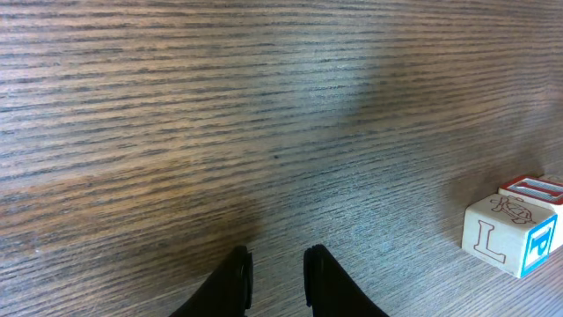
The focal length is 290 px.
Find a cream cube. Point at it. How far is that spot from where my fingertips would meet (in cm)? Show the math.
Where the fingertips would meet: pixel (279, 260), depth ≈ 9.5 cm
Cream cube: pixel (508, 225), depth ≈ 14.4 cm
Forward = object depth − fingertip depth = 14.4 − 9.5 = 4.9 cm
Right of the fingertips ≈ 11.7 cm
Down from the fingertips ≈ 0.0 cm
Total distance = √(forward² + right² + down²) = √(4.9² + 11.7² + 0.0²) = 12.7 cm
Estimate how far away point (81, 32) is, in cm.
6.8
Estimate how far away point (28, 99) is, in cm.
6.6
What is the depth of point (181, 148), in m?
0.085
